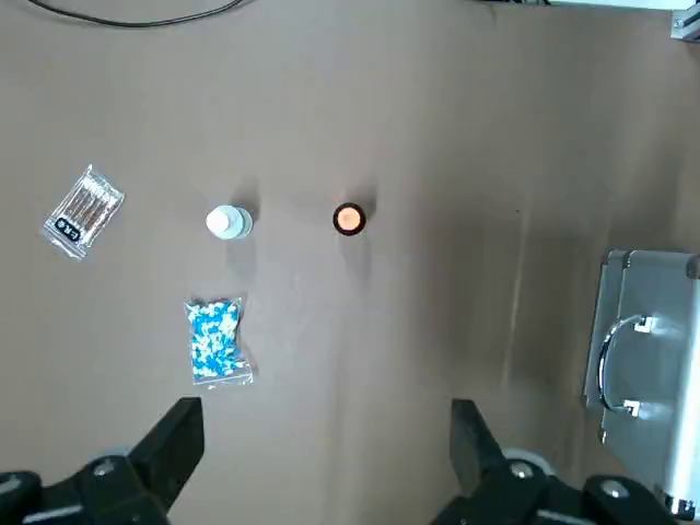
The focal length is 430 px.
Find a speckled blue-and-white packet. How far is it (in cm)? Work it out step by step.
Location: (220, 361)
Endpoints: (215, 301), (223, 383)
Size in pixels = √((223 - 215)² + (383 - 301)²) = 82 px
Physical size ≈ 13.0 cm
Distance from the camera = focal length × physical size / size in pixels = 430 × 13.0 / 82 = 68.2 cm
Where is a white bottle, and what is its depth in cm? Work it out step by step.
Location: (226, 221)
Endpoints: (229, 206), (229, 238)
Size in pixels = 238 - 206 = 32 px
Physical size ≈ 4.4 cm
Distance from the camera = focal length × physical size / size in pixels = 430 × 4.4 / 32 = 59.1 cm
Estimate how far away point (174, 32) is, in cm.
62.1
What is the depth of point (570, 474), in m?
0.674
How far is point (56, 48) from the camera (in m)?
0.624
